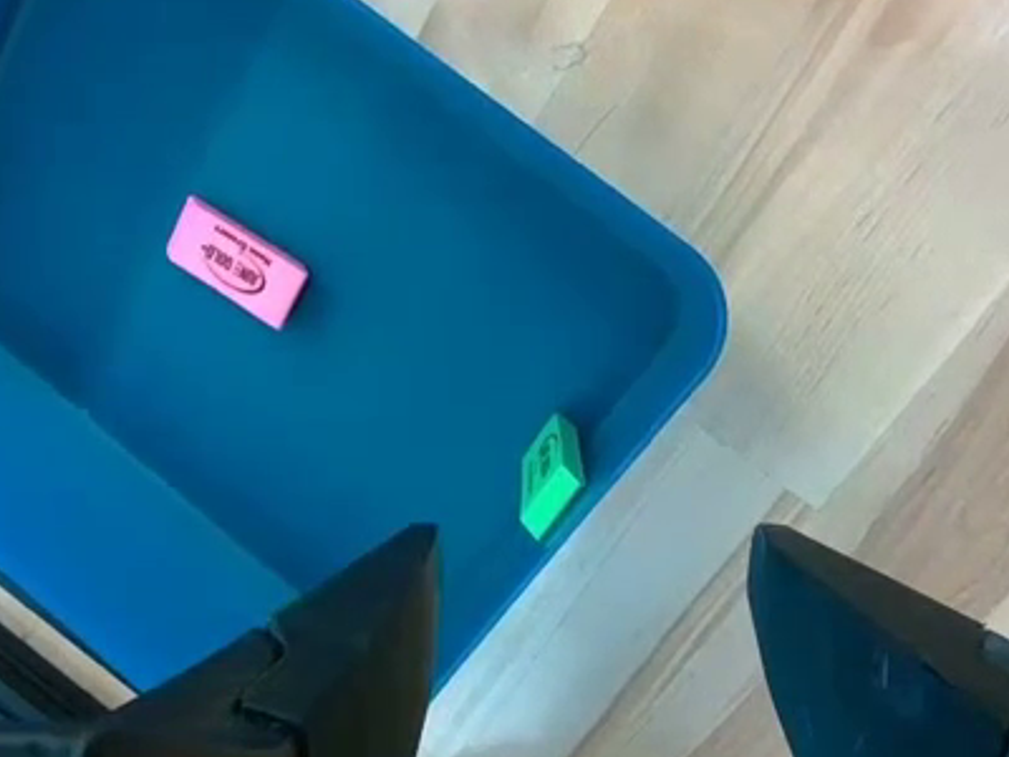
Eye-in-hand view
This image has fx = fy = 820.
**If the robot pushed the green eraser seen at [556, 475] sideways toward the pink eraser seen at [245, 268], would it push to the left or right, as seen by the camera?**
left

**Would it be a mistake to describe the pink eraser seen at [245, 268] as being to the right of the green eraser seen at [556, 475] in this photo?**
yes

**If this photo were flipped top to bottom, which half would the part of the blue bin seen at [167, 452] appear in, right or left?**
left

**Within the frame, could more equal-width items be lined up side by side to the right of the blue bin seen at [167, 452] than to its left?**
yes

